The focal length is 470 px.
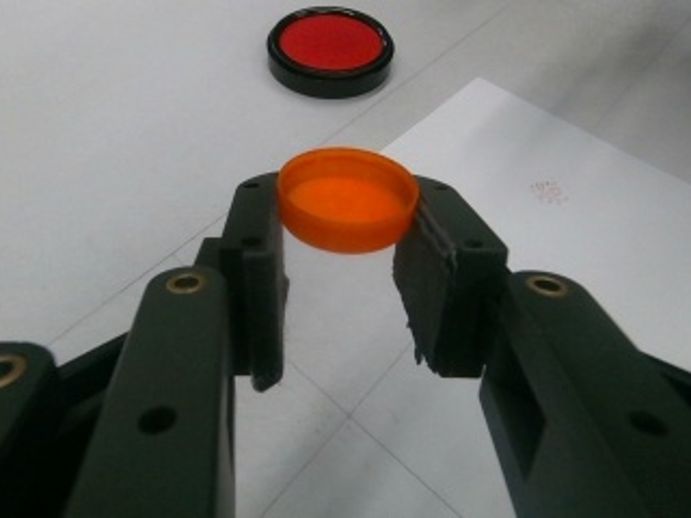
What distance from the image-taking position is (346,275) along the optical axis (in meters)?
0.184

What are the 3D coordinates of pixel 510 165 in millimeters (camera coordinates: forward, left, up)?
(228, -78, 45)

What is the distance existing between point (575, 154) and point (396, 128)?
0.088 m

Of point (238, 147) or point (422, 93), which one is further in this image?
point (422, 93)

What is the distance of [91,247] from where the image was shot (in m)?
0.180

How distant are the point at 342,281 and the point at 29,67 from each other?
21.1cm

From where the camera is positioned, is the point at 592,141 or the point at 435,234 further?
the point at 592,141

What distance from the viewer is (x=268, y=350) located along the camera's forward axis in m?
0.082

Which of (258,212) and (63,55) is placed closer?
(258,212)

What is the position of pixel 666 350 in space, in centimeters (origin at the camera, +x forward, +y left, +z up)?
(17.8, -11.6, -3.3)

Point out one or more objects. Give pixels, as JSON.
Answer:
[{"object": "shallow orange plastic cap", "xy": [346, 199]}]

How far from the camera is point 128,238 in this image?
18.4 cm

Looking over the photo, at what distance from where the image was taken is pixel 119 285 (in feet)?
0.562

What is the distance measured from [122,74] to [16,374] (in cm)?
23.5

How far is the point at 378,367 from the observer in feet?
0.537

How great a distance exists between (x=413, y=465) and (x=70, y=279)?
140 mm

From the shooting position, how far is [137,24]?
0.887 ft

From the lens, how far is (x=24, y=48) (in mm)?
249
